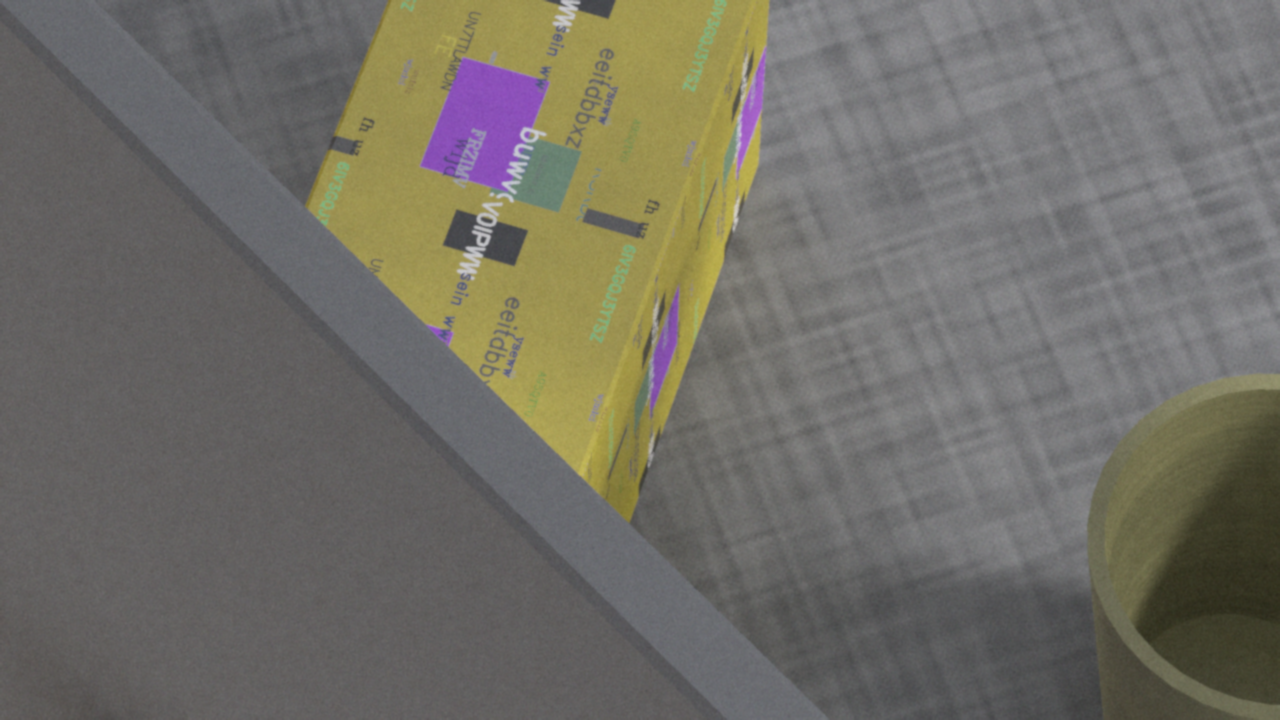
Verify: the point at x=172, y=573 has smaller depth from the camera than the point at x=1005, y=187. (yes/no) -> Yes.
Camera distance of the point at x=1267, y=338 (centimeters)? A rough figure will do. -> 99 cm.
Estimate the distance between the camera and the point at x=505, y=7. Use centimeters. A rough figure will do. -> 93 cm.
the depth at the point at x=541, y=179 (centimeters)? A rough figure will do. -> 92 cm.
